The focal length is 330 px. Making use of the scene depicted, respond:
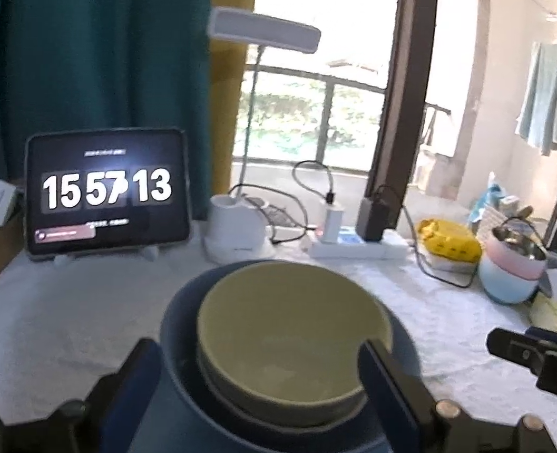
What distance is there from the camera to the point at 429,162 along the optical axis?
2.173 m

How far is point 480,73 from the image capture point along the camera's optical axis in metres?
1.847

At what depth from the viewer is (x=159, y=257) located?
0.430 metres

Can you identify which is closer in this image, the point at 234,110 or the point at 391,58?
the point at 234,110

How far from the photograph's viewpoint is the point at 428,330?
0.371 metres

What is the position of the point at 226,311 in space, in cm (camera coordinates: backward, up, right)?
(-20.1, -5.5, -3.4)

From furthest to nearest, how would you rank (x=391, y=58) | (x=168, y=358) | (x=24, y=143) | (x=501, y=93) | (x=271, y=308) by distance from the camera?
1. (x=501, y=93)
2. (x=391, y=58)
3. (x=24, y=143)
4. (x=271, y=308)
5. (x=168, y=358)

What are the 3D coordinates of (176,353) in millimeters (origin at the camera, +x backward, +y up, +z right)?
(-165, -71, -57)

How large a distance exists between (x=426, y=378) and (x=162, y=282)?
13.07 inches

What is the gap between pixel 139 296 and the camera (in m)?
0.347

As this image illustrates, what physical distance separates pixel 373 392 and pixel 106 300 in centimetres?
32.7

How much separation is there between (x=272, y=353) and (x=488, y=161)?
2.653 meters

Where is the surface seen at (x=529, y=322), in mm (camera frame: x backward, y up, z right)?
(-401, -144, 426)

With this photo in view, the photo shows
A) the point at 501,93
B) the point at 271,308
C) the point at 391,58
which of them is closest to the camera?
the point at 271,308

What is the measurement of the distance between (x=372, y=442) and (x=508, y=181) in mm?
2847

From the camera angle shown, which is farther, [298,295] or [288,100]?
[288,100]

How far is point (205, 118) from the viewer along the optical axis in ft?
1.498

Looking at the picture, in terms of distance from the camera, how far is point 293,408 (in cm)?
14.0

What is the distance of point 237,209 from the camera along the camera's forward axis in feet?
1.541

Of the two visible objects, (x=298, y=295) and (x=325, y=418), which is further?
(x=298, y=295)

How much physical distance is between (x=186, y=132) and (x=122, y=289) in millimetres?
252

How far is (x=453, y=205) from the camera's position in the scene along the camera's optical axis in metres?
2.242

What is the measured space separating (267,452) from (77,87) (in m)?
0.506
